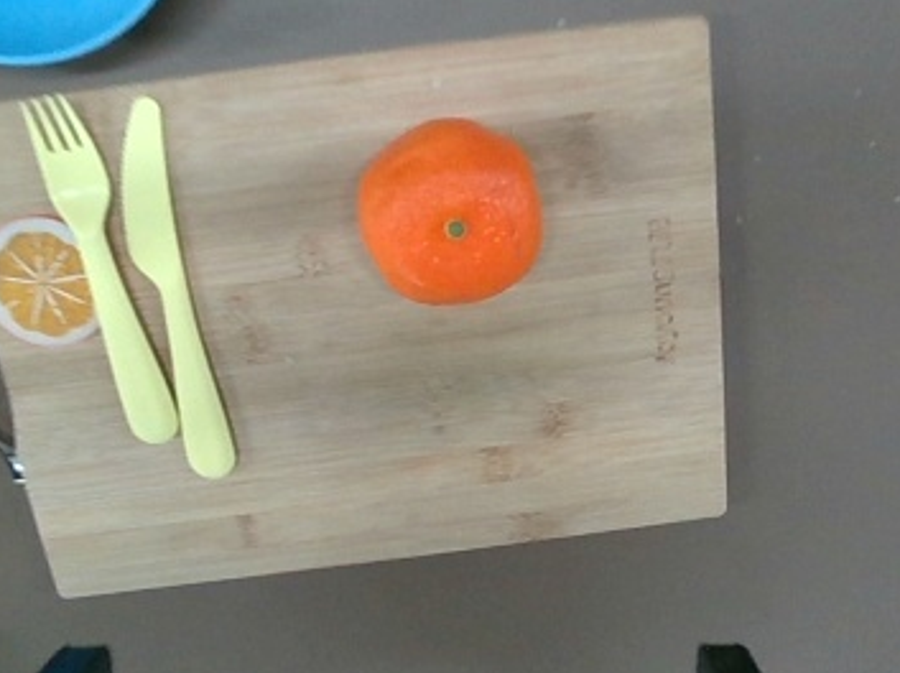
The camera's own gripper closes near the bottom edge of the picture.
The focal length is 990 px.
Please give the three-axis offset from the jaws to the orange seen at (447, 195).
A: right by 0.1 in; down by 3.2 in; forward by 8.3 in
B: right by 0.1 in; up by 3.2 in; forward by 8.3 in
B
